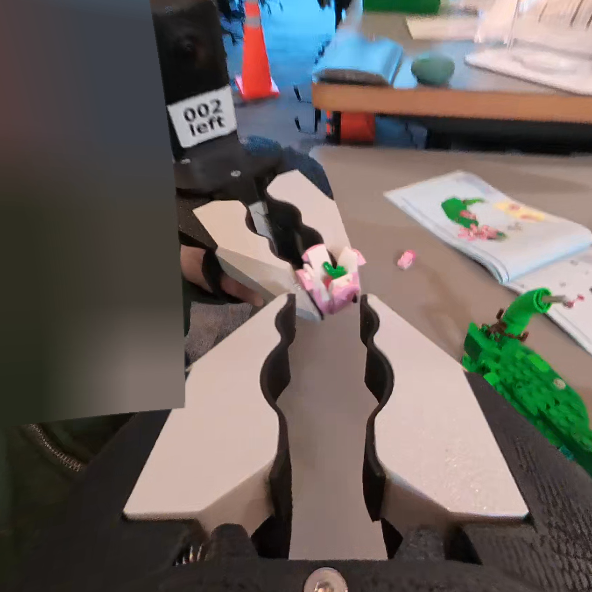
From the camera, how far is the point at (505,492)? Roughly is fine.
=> 0.06 m
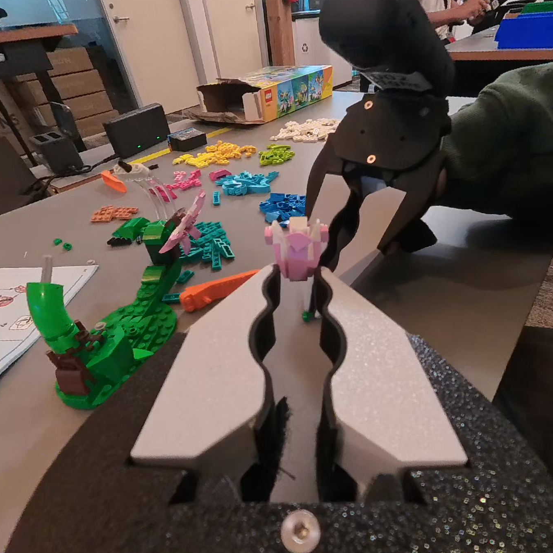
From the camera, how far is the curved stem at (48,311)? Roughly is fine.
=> 0.18 m
